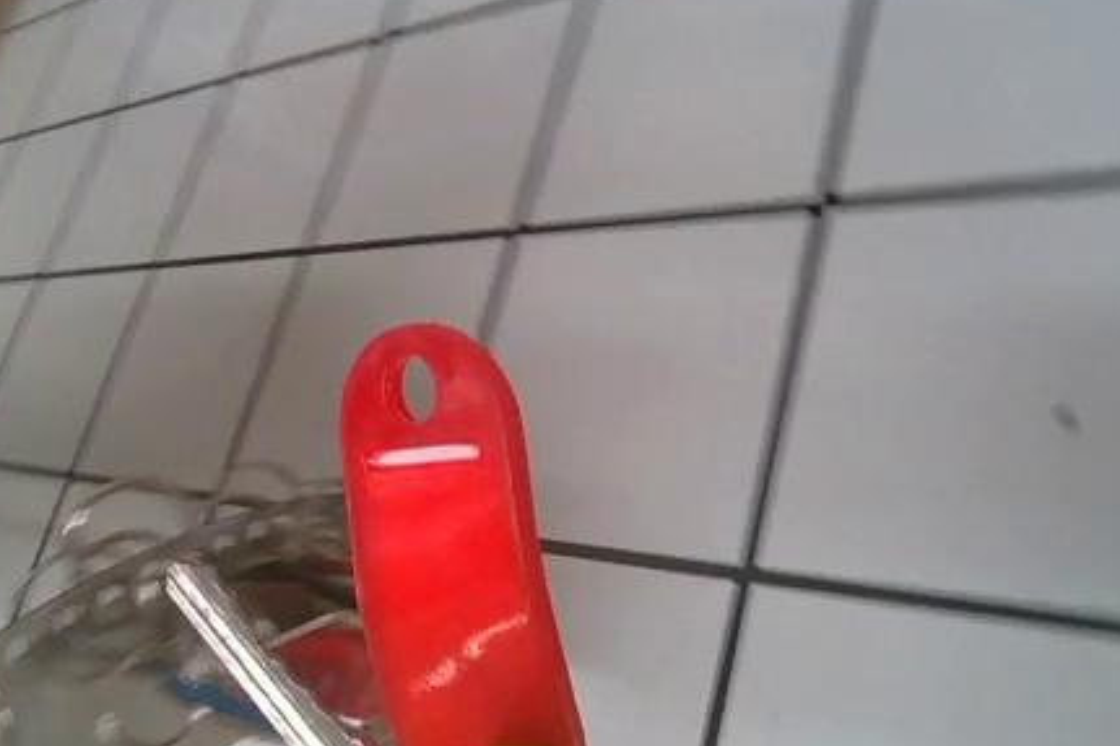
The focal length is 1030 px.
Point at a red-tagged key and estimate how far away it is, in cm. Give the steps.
Location: (448, 562)
Edges: (355, 572), (536, 536)
Apparent span = √((536 - 355)² + (572 - 536)²) = 185 px
Real span ≈ 1.7 cm
Distance from the camera = focal length × real span / apparent span = 1030 × 1.7 / 185 = 9.5 cm
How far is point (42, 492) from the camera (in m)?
0.44
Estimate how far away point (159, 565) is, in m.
0.19
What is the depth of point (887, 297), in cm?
24.7
